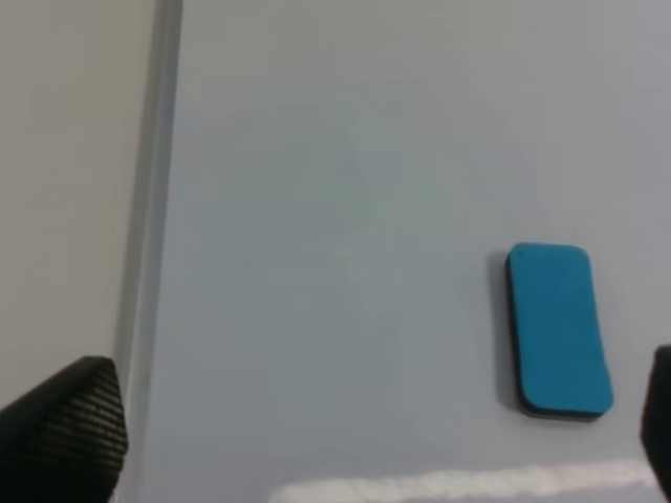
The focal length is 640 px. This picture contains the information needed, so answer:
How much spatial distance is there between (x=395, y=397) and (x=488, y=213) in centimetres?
14.6

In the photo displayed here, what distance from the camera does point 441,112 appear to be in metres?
0.468

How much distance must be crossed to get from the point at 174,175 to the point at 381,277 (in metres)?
0.162

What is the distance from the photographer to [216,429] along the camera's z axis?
359mm

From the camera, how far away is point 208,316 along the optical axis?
1.308 feet

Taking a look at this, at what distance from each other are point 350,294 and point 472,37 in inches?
9.00

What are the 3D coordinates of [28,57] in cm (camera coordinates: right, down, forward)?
(-21.6, -13.5, 45.6)

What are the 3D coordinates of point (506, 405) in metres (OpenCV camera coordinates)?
(0.100, 0.092, 0.374)

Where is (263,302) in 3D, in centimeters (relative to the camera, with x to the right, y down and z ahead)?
(-4.5, 3.5, 40.6)

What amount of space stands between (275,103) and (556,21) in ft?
0.737

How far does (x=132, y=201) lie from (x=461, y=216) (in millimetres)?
226

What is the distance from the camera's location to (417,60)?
1.591ft

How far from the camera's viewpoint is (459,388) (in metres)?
0.379

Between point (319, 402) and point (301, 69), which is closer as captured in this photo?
point (319, 402)

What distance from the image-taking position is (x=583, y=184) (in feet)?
1.465

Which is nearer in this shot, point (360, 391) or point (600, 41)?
point (360, 391)

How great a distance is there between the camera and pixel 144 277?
413mm

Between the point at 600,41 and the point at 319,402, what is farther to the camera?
the point at 600,41

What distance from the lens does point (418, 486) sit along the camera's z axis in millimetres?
344

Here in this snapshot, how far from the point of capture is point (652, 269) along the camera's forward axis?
42.3cm

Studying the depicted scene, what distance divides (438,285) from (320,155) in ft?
0.416
